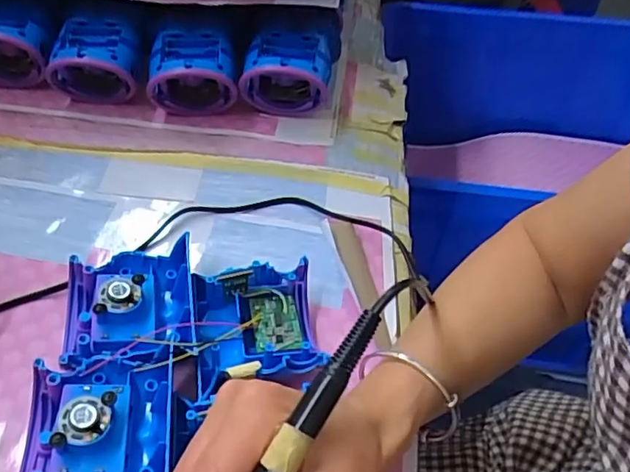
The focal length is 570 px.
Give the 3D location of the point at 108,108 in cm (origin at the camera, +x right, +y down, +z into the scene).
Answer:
(-20.2, -12.4, 54.6)

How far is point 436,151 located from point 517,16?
0.886ft

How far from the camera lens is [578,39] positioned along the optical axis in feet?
3.50

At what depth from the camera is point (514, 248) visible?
383 millimetres

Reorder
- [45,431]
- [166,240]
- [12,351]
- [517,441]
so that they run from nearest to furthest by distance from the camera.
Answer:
[45,431]
[12,351]
[166,240]
[517,441]

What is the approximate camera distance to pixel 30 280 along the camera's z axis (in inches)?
15.69

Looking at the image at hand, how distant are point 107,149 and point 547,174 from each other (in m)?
0.91

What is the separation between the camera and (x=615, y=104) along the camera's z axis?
112.1cm

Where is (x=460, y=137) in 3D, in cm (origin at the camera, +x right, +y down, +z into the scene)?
(28.2, -19.3, 114.8)

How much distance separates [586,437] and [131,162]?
45.5 cm

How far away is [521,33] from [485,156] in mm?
232

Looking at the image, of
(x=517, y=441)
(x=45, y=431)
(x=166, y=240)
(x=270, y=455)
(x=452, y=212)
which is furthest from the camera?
(x=452, y=212)

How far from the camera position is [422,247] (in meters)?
0.75

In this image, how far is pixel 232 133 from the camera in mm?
537

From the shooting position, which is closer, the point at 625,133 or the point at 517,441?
the point at 517,441

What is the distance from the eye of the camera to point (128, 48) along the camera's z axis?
0.53 meters

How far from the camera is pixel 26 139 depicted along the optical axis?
0.51m

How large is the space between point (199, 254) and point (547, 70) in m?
0.90

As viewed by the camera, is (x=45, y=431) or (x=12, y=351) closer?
(x=45, y=431)

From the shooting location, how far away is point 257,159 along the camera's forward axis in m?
0.50

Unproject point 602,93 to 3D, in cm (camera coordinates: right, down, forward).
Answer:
(53.2, -26.4, 111.1)

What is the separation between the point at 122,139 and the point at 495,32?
0.76m

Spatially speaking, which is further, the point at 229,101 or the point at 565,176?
the point at 565,176
